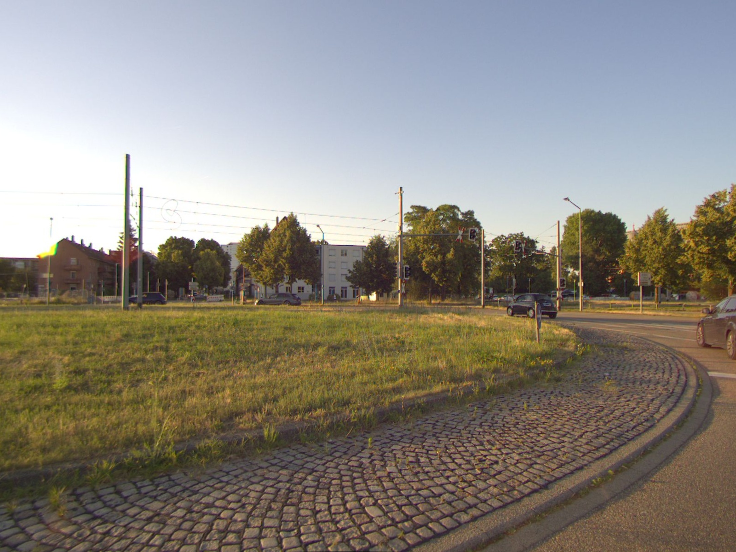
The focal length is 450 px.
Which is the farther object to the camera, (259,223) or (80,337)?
(259,223)

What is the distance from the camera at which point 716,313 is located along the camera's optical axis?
37.8ft

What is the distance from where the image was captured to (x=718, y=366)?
9246 mm

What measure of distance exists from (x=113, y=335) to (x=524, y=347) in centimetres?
861

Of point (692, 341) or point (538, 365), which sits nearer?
point (538, 365)

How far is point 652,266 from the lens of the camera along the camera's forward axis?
4773 centimetres

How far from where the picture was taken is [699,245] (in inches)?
1332

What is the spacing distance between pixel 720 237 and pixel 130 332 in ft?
130

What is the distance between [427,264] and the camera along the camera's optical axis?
5431 cm

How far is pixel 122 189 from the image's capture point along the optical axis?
2459 centimetres

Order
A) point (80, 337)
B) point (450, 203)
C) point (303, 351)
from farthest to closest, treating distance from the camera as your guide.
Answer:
point (450, 203) > point (80, 337) > point (303, 351)

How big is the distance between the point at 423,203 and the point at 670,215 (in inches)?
1136

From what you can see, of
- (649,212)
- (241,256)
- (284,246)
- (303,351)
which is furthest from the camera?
(241,256)

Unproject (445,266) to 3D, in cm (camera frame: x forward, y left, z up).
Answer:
(5537, -925, 110)

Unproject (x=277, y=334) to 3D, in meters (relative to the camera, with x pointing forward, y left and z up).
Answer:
(10.69, 2.16, -1.34)

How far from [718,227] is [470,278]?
119ft

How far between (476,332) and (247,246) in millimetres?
62538

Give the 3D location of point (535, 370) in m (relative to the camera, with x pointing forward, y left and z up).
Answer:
(7.49, -2.71, -1.47)

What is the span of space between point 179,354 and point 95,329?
15.7 ft

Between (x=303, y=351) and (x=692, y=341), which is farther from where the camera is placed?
(x=692, y=341)

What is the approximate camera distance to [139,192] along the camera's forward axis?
32876 mm

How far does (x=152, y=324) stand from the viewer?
478 inches

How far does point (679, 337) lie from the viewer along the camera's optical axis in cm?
1468
